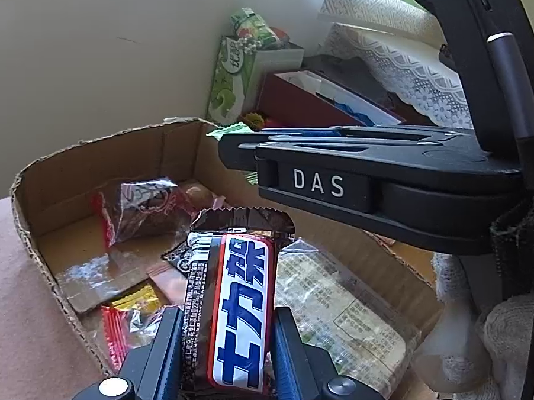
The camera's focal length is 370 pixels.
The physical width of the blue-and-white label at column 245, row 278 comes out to 0.7 inches.
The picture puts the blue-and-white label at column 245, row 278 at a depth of 4.6 inches.
